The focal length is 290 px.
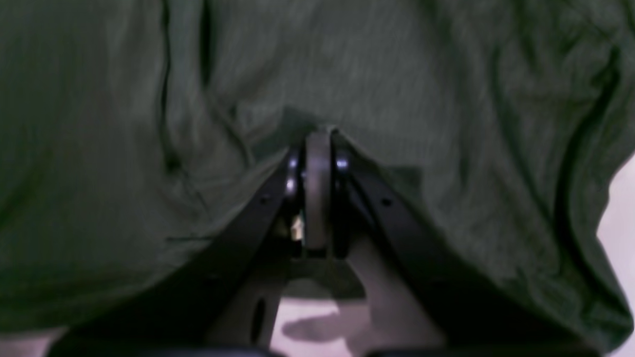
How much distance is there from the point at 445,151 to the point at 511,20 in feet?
0.27

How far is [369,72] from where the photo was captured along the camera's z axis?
0.17 metres

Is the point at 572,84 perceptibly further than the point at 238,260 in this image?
Yes

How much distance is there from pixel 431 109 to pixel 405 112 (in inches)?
0.60

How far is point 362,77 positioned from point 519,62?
0.299 feet

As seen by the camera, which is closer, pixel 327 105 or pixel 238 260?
pixel 238 260

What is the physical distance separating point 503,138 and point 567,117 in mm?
39

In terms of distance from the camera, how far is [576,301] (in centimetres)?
16.5

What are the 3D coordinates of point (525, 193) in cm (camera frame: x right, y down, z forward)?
(12.3, 0.9, 16.8)

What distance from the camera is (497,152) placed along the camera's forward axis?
0.558 ft

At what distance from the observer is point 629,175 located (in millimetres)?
171

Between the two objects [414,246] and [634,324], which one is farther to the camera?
[634,324]

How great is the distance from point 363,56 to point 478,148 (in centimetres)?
8.8

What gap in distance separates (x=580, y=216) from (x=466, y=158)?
7.5 centimetres

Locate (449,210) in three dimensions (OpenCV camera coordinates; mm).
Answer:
(76, 18, 165)

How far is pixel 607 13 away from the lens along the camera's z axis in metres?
0.15

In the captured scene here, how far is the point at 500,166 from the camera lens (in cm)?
17.0

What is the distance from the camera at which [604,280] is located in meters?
0.16

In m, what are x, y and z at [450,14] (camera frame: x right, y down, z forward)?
(0.075, -0.092, 0.160)

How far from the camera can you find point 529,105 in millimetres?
166

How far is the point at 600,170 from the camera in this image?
16.3cm
